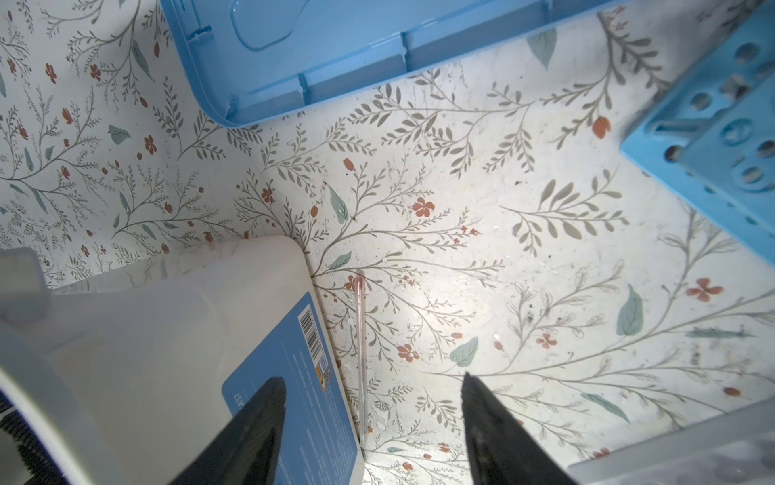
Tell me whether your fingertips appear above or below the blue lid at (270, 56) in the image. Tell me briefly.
In the image, the fingertips are below the blue lid at (270, 56).
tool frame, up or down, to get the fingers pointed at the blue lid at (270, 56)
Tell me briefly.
Go up.
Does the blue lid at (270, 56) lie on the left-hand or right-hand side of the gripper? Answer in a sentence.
Relative to my fingers, the blue lid at (270, 56) is on my left.
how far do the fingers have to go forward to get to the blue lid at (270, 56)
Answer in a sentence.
In the pointing direction, the distance still to close between the jaws and the blue lid at (270, 56) is 16.7 centimetres.
